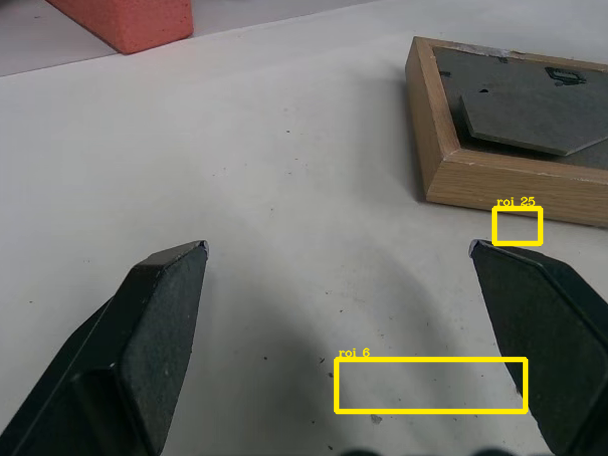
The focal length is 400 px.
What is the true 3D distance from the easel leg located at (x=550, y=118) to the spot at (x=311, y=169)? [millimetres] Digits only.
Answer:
101
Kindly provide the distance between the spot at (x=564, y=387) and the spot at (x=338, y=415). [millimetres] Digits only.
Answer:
55
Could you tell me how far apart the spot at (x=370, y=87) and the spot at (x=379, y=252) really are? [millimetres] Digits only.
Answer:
122
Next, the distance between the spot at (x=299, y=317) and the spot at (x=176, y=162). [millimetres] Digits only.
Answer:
87
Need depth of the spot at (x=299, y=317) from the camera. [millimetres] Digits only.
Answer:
122
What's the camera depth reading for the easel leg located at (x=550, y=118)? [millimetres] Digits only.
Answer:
161
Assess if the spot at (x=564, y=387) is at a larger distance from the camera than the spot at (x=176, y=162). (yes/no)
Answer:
no
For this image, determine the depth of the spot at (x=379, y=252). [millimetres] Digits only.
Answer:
143
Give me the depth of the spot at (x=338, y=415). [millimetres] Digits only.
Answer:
103
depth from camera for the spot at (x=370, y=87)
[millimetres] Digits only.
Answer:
226
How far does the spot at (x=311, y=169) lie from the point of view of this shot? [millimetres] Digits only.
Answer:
170
